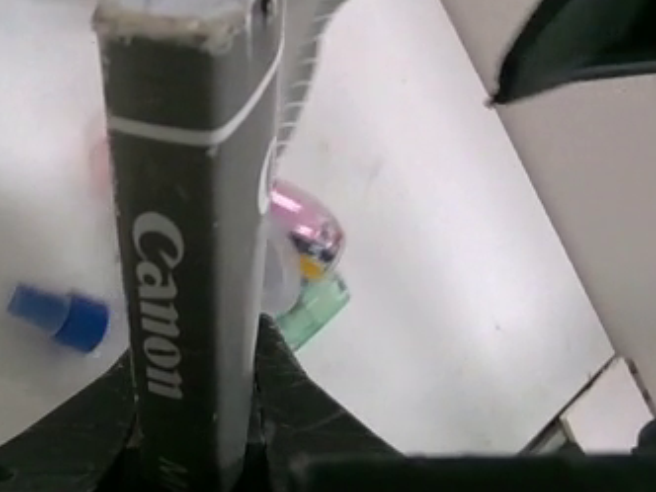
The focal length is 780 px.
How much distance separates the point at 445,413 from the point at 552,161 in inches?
15.37

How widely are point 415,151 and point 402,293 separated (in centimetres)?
15.7

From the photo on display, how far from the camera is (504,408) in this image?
23.25 inches

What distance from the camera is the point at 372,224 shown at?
0.550 meters

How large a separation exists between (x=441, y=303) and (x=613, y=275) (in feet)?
1.007

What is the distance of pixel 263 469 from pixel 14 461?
0.025m

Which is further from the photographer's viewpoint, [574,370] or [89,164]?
[574,370]

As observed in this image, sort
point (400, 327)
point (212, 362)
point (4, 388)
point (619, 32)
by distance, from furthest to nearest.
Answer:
point (400, 327) > point (4, 388) > point (619, 32) > point (212, 362)

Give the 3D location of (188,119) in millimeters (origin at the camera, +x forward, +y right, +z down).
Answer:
(53, -10, -9)

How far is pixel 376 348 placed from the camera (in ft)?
1.620

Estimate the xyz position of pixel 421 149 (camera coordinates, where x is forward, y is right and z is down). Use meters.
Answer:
(0.661, 0.077, -0.081)

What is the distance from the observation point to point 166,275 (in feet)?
0.206

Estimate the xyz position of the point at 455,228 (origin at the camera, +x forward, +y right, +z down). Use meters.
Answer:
(0.650, 0.103, -0.015)

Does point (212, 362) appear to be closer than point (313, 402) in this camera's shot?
Yes

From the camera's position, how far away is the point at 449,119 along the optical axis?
0.732 meters

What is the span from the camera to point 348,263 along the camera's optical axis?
1.661 ft

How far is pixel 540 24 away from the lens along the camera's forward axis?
161 millimetres

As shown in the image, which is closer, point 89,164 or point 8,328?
point 8,328

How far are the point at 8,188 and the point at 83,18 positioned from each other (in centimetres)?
12.6

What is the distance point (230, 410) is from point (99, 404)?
0.085ft

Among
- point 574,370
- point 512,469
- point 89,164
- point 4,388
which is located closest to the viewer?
point 512,469

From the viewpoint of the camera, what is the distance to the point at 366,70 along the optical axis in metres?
0.641

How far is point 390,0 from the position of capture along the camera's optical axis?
0.744m
